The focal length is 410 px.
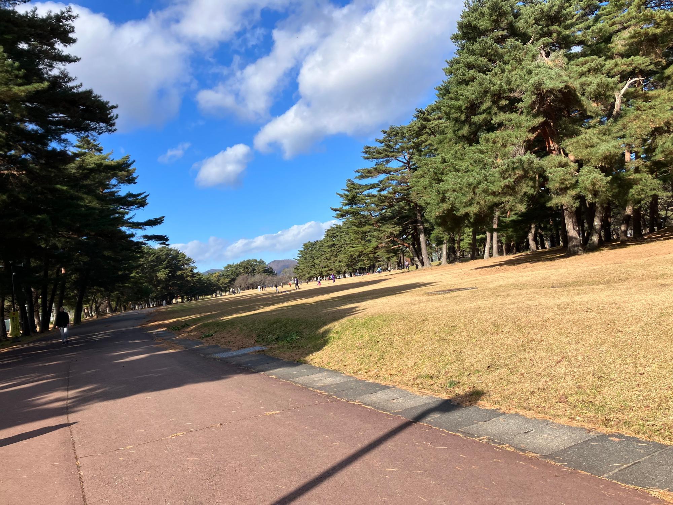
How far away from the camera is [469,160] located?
2280cm

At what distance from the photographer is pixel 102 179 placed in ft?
108

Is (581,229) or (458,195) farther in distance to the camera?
(581,229)

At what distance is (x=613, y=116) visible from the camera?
23.2m

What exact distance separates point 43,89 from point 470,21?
24759 mm

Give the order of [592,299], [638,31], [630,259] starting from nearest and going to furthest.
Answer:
[592,299]
[630,259]
[638,31]

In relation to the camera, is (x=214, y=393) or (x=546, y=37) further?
(x=546, y=37)

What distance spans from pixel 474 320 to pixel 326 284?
2026 inches

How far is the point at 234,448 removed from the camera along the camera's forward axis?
464cm

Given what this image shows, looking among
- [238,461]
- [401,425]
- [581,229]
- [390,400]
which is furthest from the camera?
[581,229]

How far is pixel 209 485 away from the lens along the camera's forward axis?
151 inches

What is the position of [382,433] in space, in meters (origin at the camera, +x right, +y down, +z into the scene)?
(0.55, 2.14, 4.90)

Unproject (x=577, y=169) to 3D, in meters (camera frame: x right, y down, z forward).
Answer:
(11.78, -4.07, 20.23)

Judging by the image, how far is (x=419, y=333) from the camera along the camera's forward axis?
30.1 feet

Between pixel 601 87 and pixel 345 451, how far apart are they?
22.5 metres

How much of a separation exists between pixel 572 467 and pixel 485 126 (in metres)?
27.1

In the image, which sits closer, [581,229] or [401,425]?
[401,425]

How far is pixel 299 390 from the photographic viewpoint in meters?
7.23

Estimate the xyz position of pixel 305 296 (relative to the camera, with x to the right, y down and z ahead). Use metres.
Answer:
(-2.31, 3.32, 31.06)

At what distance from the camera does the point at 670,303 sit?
761cm

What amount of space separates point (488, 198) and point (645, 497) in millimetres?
18551

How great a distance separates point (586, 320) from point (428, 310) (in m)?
4.36

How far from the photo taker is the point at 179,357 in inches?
468
